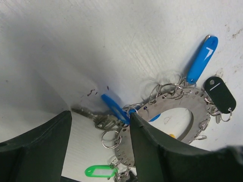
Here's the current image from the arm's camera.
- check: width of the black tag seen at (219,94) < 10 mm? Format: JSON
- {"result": false}
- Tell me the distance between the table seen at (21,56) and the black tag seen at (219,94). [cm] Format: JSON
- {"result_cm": 20.7}
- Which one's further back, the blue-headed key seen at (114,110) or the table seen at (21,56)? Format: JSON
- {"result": "blue-headed key"}
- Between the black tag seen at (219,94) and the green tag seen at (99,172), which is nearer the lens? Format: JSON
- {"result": "black tag"}
